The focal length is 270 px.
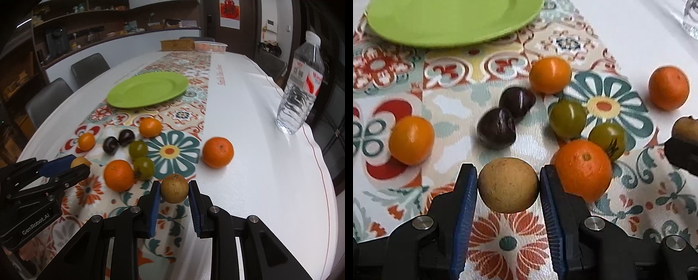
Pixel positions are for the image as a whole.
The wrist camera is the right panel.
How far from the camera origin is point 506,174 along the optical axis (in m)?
0.118

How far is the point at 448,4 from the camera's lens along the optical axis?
0.993 ft

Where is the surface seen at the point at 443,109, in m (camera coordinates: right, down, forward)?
(-0.065, -0.024, 0.210)

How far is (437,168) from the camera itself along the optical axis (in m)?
0.180

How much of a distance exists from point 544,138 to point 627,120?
0.074 m

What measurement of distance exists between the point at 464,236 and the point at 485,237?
0.079 m

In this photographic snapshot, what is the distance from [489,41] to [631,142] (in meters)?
0.171

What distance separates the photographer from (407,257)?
6.1cm

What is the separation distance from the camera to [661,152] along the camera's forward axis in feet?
0.661

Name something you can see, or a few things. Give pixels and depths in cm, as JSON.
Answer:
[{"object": "tan round fruit", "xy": [508, 184], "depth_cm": 11.7}, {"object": "empty green plate", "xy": [454, 4], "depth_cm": 30.2}]

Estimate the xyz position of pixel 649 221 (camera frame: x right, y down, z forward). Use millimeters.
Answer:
(84, 57, 167)

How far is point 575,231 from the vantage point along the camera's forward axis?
0.253ft

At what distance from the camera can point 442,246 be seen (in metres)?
0.071

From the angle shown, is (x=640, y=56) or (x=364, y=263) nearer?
(x=364, y=263)

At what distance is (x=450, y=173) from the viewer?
0.585ft

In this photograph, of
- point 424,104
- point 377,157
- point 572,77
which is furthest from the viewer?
point 572,77

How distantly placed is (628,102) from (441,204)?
19.3 centimetres
